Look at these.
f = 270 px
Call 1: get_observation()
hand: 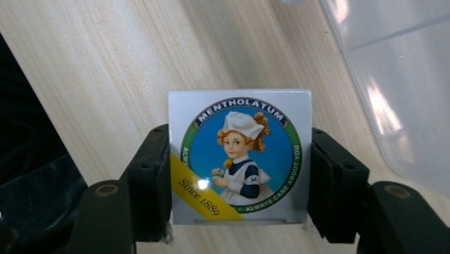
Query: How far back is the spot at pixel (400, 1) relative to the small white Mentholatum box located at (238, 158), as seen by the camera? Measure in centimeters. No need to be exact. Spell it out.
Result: Seven centimetres.
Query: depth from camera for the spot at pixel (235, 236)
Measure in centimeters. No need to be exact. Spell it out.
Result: Sixteen centimetres.
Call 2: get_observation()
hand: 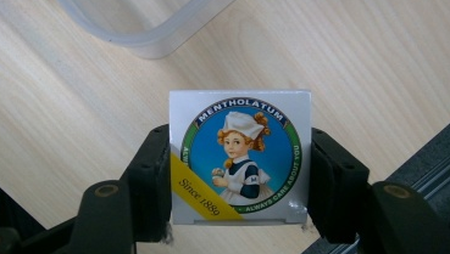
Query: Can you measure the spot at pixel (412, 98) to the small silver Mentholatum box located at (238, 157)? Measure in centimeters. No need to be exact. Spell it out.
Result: Twenty-seven centimetres.
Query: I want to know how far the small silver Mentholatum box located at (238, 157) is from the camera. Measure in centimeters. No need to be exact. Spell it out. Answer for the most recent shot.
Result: Eight centimetres.
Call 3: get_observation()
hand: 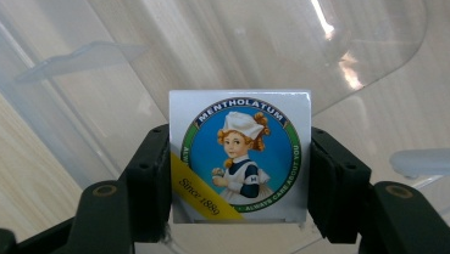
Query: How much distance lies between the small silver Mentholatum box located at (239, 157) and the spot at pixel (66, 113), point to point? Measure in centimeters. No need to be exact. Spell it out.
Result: Thirteen centimetres.
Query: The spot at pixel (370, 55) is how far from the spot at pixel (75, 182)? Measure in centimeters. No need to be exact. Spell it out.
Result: Twenty-two centimetres.
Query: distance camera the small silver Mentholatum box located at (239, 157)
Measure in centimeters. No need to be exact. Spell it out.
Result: Eight centimetres.
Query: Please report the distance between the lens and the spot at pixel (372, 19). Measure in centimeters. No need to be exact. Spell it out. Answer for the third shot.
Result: Eighteen centimetres.
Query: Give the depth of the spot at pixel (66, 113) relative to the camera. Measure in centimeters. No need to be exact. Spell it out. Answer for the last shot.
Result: Sixteen centimetres.
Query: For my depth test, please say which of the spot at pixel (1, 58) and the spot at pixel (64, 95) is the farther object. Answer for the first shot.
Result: The spot at pixel (1, 58).
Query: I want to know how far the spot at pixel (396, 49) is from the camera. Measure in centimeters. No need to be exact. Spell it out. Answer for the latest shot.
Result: Eighteen centimetres.
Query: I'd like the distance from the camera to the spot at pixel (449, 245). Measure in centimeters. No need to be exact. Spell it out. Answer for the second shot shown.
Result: Five centimetres.
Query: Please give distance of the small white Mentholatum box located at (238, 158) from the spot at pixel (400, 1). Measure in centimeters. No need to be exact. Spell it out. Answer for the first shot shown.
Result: Fourteen centimetres.
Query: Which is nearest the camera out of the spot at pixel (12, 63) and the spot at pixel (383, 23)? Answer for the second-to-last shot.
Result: The spot at pixel (12, 63).
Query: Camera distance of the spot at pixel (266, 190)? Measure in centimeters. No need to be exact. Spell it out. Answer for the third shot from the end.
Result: Nine centimetres.
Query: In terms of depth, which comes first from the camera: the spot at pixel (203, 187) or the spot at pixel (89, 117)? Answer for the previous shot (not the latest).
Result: The spot at pixel (203, 187).
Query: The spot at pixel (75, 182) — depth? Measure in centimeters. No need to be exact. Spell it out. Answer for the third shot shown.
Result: Eighteen centimetres.
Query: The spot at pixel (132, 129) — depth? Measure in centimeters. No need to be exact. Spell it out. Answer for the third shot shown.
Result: Seventeen centimetres.
